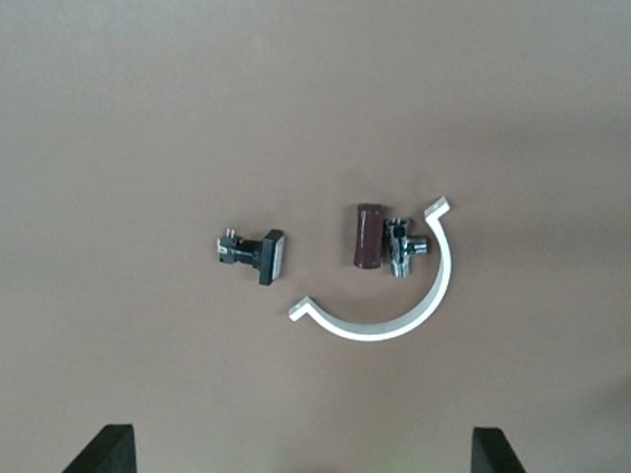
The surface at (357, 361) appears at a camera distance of 0.629 m.
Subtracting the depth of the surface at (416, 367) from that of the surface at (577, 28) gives -0.117 m.
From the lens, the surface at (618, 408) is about 0.639 m away.
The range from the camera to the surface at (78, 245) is 0.599 m.
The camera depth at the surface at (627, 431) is 0.648 m.
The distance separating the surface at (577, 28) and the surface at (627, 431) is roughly 0.457 m.
